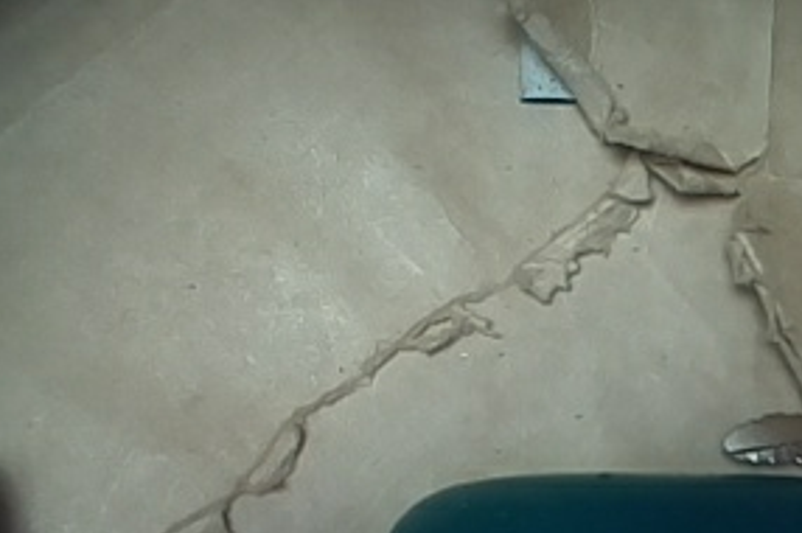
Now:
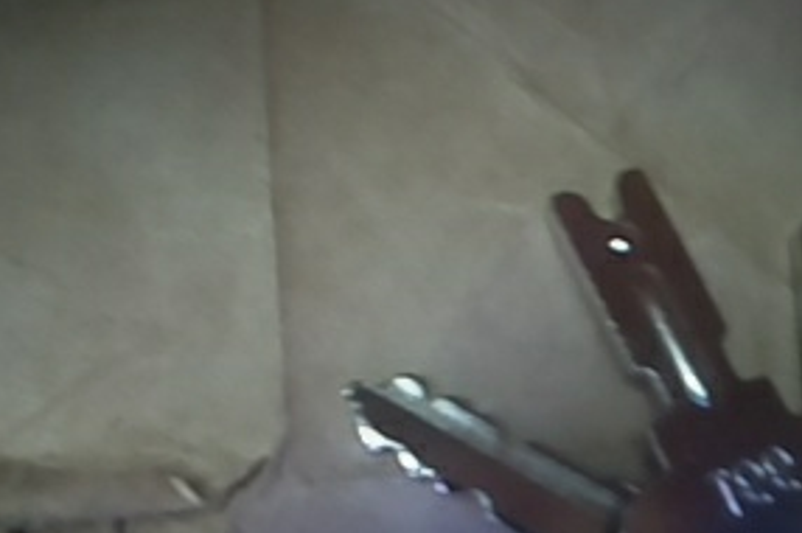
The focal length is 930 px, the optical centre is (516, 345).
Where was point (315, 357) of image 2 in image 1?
[784, 115]
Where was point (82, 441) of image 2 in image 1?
[670, 133]
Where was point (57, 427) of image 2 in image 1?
[659, 124]
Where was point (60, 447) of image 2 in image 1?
[660, 134]
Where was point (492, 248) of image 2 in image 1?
out of view
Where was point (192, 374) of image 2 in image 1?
[724, 111]
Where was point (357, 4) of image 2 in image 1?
out of view
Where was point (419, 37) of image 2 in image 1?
out of view
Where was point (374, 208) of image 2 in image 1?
out of view
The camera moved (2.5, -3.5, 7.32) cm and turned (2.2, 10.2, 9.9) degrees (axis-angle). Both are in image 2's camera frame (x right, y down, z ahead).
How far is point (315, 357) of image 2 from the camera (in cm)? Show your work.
Same point in image 1: (784, 115)
Lens distortion: small
With the camera's turn undone = (784, 115) rotated by (-2.2, -10.2, -9.9) degrees = (573, 132)
Disparity in x = 573 - 315 = 258 px
Pixels from centre = 573 - 516 = 57 px
Depth = (focal length * move right - pixels from centre * move ahead) / disparity = (930 * 2.5 - 57 * 7.32) / 258 = (2325 - 417.24) / 258 = 1907.76 / 258 = 7.4 cm
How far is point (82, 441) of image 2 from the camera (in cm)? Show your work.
Same point in image 1: (670, 133)
Lens distortion: small
With the camera's turn undone = (670, 133) rotated by (-2.2, -10.2, -9.9) degrees = (468, 163)
Disparity in x = 468 - 82 = 386 px
Pixels from centre = 468 - 516 = -48 px
Depth = (focal length * move right - pixels from centre * move ahead) / disparity = (930 * 2.5 - (-48) * 7.32) / 386 = (2325 - (-351.36)) / 386 = 2676.36 / 386 = 6.9 cm
